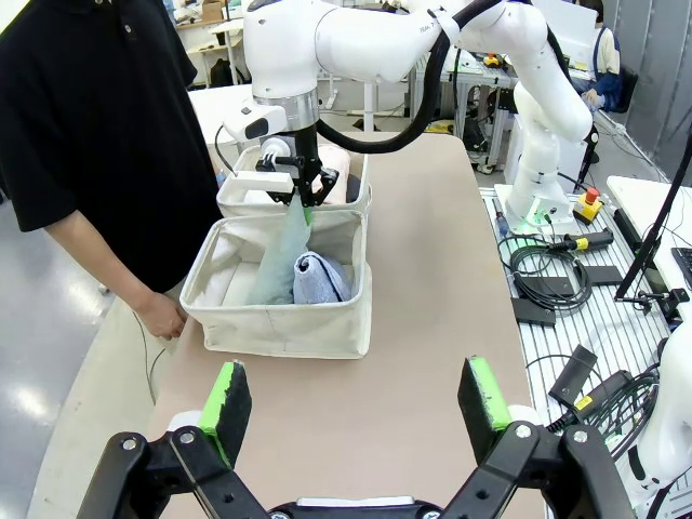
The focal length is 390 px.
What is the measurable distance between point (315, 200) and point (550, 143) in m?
0.700

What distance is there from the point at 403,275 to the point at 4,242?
10.995 ft

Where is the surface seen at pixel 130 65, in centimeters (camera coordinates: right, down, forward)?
(-36.4, -33.8, 53.7)

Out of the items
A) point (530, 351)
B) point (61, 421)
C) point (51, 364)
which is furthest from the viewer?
point (51, 364)

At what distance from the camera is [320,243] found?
28.33 inches

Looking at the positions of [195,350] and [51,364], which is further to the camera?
[51,364]

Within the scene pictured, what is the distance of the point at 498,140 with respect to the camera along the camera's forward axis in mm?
2431

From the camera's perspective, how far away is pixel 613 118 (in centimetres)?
336.0

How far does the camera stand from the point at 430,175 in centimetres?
98.3

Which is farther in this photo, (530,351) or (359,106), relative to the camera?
(359,106)

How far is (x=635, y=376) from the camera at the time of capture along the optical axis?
67.9 cm

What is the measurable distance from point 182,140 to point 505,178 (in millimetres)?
2375

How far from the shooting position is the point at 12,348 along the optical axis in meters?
1.667

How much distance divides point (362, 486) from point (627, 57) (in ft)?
14.611

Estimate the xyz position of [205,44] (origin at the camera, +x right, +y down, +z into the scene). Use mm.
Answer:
(-1482, -2349, 3572)

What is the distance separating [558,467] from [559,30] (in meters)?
2.711

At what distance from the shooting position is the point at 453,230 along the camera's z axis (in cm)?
82.8

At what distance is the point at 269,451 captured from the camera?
0.510 metres

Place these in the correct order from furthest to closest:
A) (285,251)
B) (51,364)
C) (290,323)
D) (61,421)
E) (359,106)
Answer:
(359,106) → (51,364) → (61,421) → (285,251) → (290,323)

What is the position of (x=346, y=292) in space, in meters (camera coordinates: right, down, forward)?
(0.004, 0.045, 0.612)

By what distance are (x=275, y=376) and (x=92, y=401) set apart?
4.688 ft

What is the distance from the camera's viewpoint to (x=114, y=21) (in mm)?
475

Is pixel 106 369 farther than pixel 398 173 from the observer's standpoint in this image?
Yes
